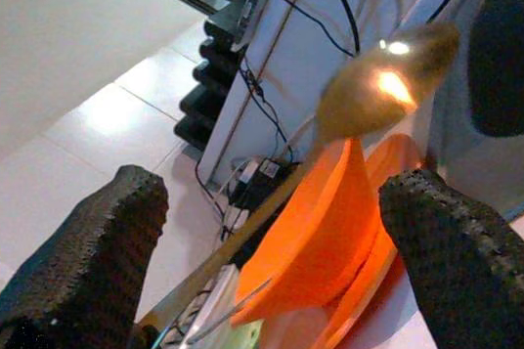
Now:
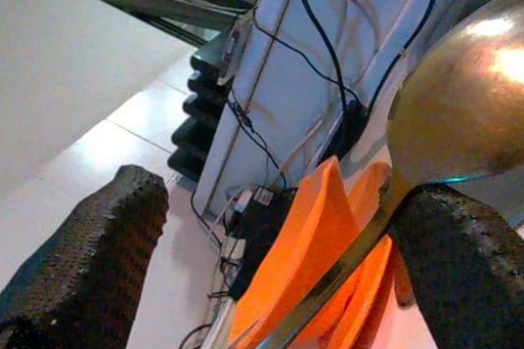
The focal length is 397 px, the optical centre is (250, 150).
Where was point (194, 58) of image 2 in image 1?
[207, 23]
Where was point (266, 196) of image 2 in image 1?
[272, 168]
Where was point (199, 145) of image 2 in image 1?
[207, 113]
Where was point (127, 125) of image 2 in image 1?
[134, 90]
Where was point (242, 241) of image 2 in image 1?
[246, 212]
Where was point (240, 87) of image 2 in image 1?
[253, 55]
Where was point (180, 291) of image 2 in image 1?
[180, 257]
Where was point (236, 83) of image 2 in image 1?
[249, 51]
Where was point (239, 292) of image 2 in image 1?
[242, 260]
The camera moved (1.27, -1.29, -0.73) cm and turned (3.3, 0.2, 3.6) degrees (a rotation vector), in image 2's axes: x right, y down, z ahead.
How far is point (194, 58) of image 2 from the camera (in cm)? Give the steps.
In image 1: (207, 23)
Lens distortion: small
Corrected for the turn = (207, 23) rotated by (-3.3, -0.2, -3.6) degrees = (199, 51)
Disparity in y = 51 - 58 = -7 px, too small to triangulate
Estimated depth: about 75.3 cm
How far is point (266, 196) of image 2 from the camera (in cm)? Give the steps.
In image 1: (272, 168)
Lens distortion: small
Corrected for the turn = (272, 168) rotated by (-3.3, -0.2, -3.6) degrees = (273, 190)
Disparity in x = 273 - 266 = 7 px, too small to triangulate
Estimated depth: about 77.6 cm
